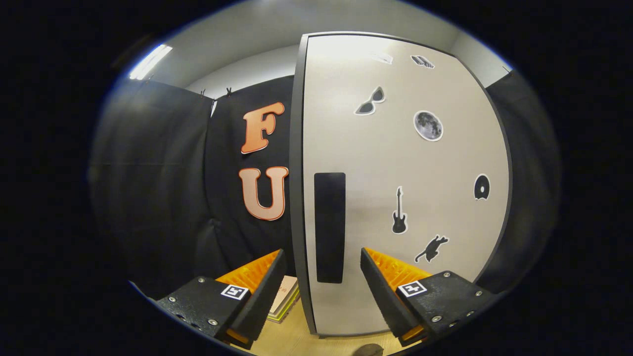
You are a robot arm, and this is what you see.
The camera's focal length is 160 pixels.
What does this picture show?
A fisheye view of a two-fingered gripper in front of a pale door or panel with a black handle and stickers on it, beside black curtains with large letters hung on them.
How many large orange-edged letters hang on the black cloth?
Two.
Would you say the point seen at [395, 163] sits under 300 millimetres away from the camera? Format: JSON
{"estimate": true}
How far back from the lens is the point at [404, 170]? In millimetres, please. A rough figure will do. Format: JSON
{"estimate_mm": 161}
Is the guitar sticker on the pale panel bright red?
No, it's black with a white outline.
